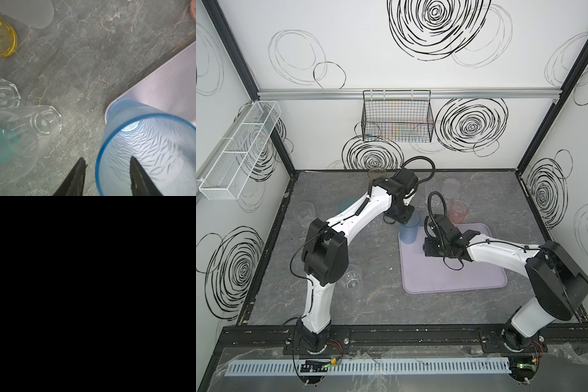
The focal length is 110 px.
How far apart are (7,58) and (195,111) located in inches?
14.62

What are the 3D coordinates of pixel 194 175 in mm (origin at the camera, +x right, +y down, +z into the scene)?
(73, 54, 75)

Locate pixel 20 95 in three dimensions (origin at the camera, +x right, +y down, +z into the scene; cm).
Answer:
(-15.0, -0.5, 23.3)

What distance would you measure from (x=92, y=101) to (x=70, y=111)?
4.9 centimetres

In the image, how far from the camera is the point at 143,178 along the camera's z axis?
2.56 inches

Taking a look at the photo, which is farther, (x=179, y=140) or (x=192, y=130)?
(x=179, y=140)

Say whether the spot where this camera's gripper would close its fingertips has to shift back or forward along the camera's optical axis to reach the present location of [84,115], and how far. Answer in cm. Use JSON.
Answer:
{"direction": "forward", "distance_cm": 12.9}

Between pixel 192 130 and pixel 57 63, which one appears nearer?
pixel 192 130

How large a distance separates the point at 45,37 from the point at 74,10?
0.070 metres

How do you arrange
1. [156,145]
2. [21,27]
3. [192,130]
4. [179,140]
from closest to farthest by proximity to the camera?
1. [192,130]
2. [179,140]
3. [156,145]
4. [21,27]

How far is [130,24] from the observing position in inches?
7.59

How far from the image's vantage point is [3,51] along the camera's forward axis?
221 millimetres

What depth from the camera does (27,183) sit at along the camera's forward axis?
0.837ft

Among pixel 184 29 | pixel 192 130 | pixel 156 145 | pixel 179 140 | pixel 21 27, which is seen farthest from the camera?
pixel 21 27

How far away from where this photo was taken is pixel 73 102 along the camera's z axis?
222 mm

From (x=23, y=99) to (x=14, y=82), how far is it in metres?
0.035

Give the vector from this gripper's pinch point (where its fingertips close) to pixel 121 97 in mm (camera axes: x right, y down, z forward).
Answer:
(37, -53, 115)

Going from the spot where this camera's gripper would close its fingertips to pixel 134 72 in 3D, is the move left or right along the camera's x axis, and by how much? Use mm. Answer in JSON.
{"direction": "right", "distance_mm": 62}

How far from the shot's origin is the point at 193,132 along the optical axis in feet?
0.220

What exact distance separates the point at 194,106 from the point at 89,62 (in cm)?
21.5

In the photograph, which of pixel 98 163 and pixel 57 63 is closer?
pixel 98 163

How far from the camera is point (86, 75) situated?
21.2cm

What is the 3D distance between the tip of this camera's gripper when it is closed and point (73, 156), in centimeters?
16.7

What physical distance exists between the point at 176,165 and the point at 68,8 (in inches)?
10.37

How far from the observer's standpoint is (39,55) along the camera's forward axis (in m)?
0.219

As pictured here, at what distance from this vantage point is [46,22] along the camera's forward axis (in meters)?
0.201

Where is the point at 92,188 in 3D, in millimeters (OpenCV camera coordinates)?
(-11, 184, 239)
